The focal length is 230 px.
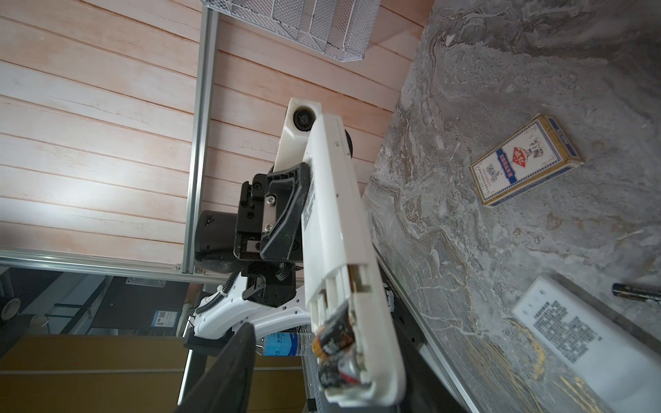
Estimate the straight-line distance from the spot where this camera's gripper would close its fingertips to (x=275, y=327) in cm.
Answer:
36.5

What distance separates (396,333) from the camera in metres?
0.08

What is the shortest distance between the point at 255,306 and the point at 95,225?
563 mm

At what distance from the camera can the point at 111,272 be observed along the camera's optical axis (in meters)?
0.64

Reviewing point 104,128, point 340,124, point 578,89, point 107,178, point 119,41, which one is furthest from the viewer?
point 107,178

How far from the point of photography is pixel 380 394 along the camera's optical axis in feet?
0.20

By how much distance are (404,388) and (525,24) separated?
0.42 meters

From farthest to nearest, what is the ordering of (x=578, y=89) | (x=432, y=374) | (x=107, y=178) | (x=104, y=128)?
(x=107, y=178), (x=104, y=128), (x=578, y=89), (x=432, y=374)

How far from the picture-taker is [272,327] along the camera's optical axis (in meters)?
0.41

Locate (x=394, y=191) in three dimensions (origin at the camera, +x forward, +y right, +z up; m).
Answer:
(0.497, 0.168, 0.024)

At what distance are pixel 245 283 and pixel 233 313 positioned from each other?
2.76 inches

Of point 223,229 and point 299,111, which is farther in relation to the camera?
point 223,229

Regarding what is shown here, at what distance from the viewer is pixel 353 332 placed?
0.234 ft

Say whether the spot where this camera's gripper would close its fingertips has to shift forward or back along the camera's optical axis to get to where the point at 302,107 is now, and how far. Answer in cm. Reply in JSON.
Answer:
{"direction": "forward", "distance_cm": 11.8}

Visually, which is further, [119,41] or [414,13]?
[414,13]

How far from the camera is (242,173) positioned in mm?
616

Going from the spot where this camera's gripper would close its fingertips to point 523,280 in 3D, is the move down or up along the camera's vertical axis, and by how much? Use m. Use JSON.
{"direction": "down", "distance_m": 0.028}

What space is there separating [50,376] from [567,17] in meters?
3.26

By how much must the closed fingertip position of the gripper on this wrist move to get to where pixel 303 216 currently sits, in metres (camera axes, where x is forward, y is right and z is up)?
(0.041, -0.006, 0.043)

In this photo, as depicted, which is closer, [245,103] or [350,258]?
[350,258]

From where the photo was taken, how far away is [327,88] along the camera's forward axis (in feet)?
1.87

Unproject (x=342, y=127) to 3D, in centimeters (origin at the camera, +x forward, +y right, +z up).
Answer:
(12.6, 1.4, 3.9)

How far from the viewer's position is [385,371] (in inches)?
2.46

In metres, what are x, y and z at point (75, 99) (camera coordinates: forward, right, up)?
(0.493, -0.513, 0.208)

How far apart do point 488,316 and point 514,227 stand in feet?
0.34

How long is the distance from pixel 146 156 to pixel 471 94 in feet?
2.23

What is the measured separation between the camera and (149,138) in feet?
1.79
